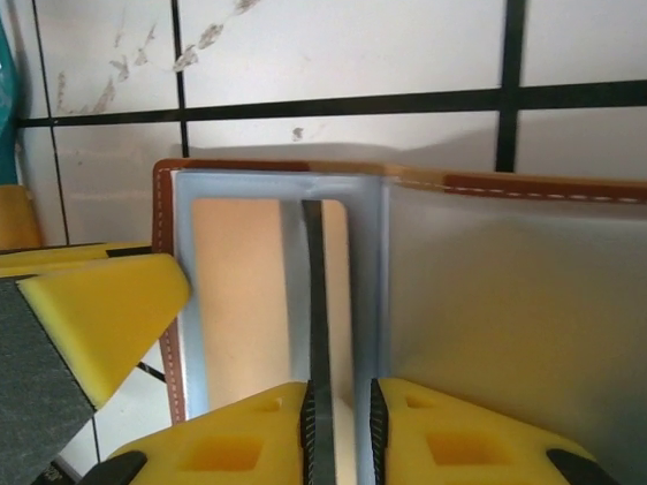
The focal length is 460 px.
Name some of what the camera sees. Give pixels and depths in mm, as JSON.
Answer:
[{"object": "thin dark card", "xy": [314, 301], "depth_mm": 101}]

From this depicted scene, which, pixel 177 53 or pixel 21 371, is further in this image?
pixel 177 53

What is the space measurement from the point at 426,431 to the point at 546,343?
25 mm

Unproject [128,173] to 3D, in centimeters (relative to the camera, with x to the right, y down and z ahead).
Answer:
(-7.2, -2.6, 16.9)

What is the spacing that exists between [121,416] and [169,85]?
0.156 metres

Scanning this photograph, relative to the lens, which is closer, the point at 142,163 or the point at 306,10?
the point at 306,10

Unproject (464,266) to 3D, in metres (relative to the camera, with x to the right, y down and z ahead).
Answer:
(0.024, 0.004, 0.077)

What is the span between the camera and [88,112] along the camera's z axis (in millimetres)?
180

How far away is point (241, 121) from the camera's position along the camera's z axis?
0.413 feet

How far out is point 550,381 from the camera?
7.5cm

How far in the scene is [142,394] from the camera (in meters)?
0.197

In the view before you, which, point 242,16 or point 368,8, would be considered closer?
point 368,8

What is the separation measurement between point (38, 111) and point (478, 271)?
8.48 inches

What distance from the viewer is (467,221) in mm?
76

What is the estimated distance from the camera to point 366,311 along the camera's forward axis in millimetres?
95

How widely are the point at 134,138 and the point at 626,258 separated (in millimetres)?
153

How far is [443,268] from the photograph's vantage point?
3.14 inches

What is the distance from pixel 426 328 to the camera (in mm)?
86
